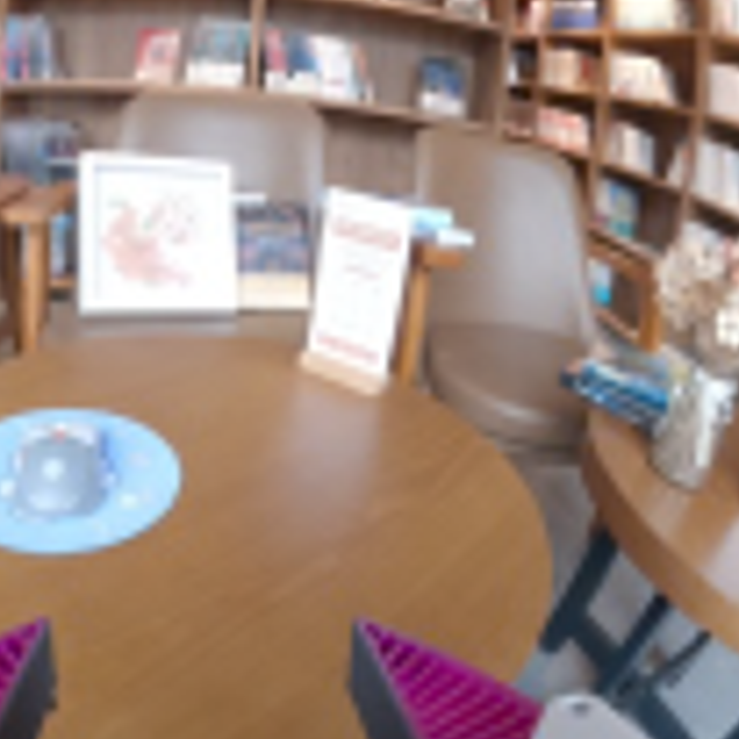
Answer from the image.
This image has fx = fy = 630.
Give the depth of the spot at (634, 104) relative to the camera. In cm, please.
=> 272.1 cm
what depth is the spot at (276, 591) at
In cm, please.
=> 42.0 cm
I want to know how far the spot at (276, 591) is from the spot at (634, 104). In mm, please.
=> 3086 mm
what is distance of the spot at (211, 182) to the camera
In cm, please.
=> 110.7 cm
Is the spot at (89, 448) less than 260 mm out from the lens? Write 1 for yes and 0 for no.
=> 0
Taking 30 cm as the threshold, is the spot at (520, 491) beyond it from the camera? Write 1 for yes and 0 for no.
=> 1
